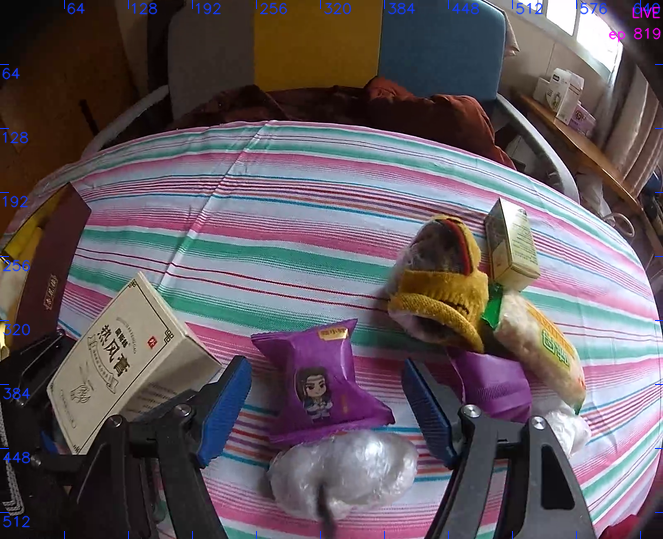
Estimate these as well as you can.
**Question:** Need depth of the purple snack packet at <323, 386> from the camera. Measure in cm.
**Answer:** 10.4 centimetres

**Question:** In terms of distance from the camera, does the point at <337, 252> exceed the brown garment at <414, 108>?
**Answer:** No

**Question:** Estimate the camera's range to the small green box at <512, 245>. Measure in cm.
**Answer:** 14.7 centimetres

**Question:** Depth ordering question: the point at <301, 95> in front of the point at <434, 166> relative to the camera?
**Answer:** No

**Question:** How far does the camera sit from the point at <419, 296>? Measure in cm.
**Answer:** 12.6 centimetres

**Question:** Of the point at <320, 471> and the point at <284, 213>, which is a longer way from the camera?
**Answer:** The point at <284, 213>

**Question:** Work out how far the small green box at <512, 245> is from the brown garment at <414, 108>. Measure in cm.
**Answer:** 28.6 centimetres

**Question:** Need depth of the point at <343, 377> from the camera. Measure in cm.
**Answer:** 10.6 centimetres

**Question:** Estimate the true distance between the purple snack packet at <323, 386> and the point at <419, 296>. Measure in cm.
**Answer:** 6.6 centimetres

